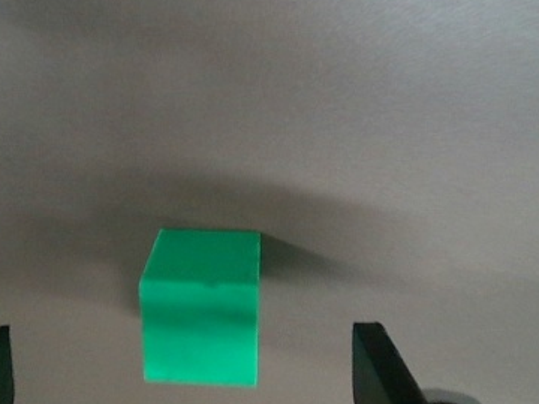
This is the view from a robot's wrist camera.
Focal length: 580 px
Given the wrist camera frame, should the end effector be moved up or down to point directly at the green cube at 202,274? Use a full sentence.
In this camera frame, the fingers aim at the green cube at 202,274 once they move up.

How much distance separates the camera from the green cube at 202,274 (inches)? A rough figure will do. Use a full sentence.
Looking through the camera, the green cube at 202,274 is about 7 in away.

